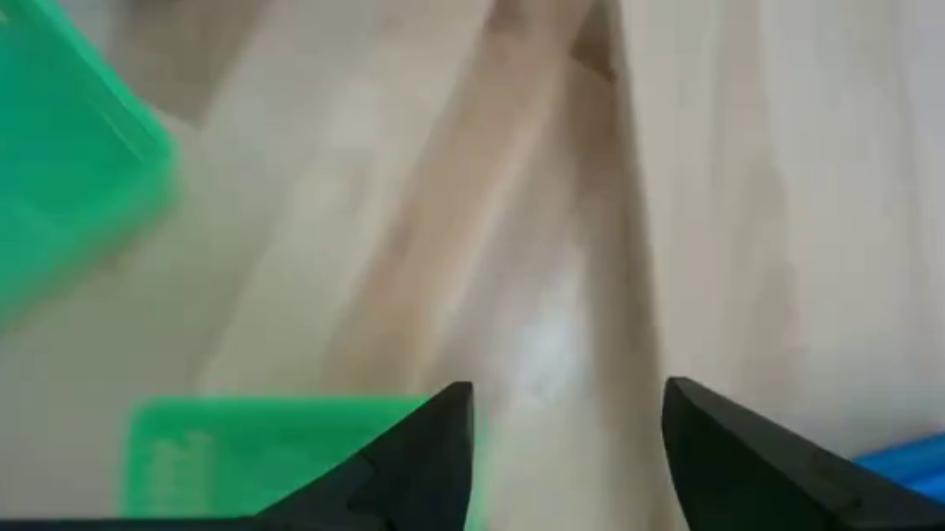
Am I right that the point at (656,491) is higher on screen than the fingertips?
No.
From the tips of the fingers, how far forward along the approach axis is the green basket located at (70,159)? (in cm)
Approx. 13.2cm.
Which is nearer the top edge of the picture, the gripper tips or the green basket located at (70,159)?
The green basket located at (70,159).
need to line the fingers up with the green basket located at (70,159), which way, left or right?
Left.
